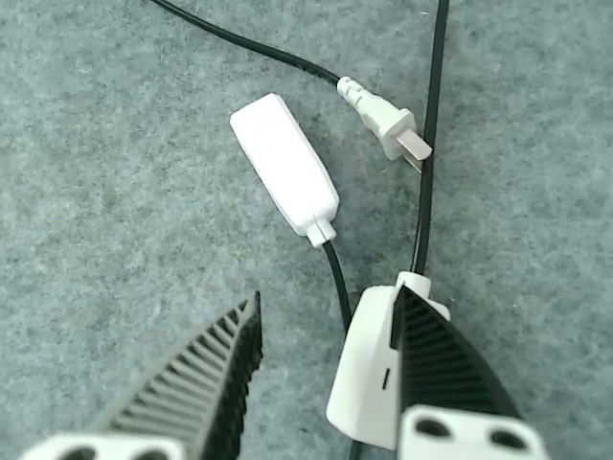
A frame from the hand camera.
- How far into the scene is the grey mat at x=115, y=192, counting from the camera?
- Roughly 18.6 cm
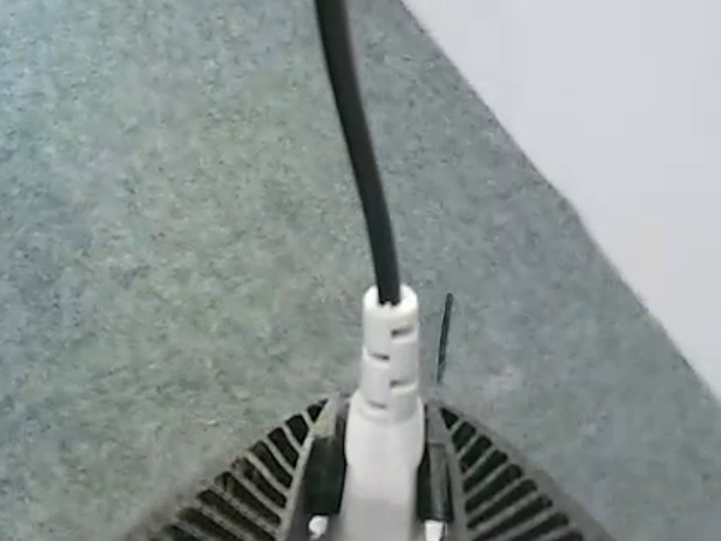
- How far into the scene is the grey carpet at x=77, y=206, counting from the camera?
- Roughly 44.1 cm
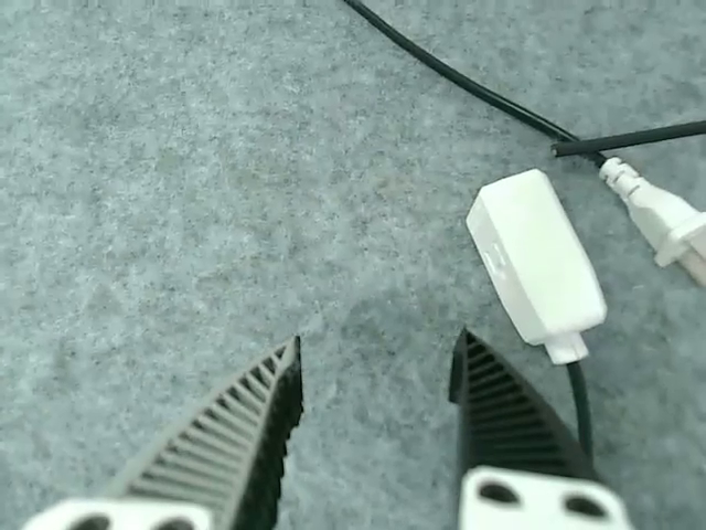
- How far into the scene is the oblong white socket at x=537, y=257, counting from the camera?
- Roughly 14.3 cm
